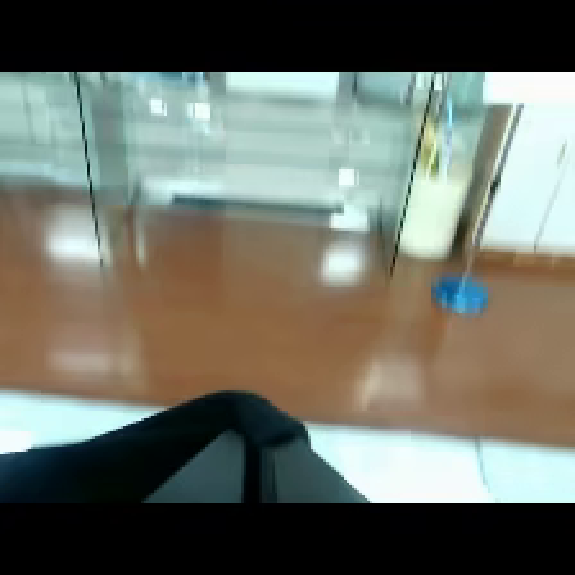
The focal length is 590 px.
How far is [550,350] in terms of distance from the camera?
1.130 metres

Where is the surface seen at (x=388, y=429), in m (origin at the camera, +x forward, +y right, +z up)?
(0.951, 0.225, -0.179)

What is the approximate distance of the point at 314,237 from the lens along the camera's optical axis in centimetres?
142.5

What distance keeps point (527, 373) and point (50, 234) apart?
3.474ft

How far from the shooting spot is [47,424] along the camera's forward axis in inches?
36.56

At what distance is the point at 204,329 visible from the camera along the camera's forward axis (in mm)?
1128

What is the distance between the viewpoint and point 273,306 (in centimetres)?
119.9

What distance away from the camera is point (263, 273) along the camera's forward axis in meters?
1.293

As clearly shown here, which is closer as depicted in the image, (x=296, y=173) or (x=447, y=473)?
(x=447, y=473)

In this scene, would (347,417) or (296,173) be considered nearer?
(347,417)

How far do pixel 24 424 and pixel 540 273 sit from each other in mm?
1130

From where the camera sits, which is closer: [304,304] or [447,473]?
[447,473]

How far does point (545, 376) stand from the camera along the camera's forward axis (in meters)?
1.070

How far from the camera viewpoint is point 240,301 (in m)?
1.206

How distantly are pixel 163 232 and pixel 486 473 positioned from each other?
2.888 ft

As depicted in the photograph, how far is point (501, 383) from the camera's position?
1050mm

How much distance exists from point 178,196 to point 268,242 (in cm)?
29.3

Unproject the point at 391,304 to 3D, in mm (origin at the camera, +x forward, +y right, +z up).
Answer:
(1226, 295, 32)

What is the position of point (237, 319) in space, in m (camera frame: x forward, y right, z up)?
(1.158, -0.024, 0.000)

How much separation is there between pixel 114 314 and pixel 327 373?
43.1 cm

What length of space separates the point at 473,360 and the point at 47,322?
80.8cm
